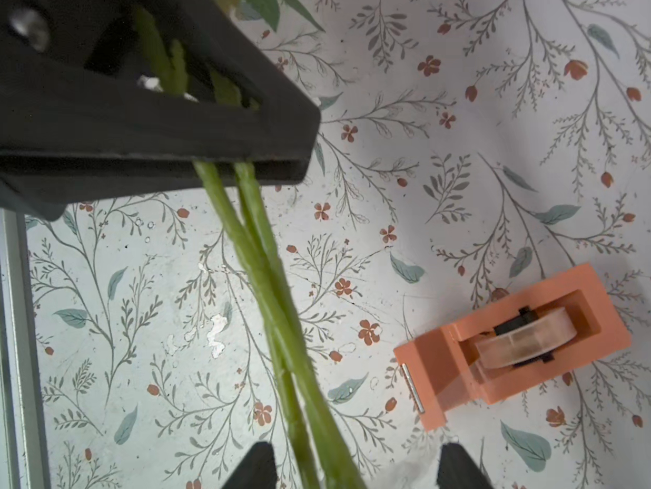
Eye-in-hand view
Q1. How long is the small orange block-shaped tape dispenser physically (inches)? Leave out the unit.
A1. 4.4

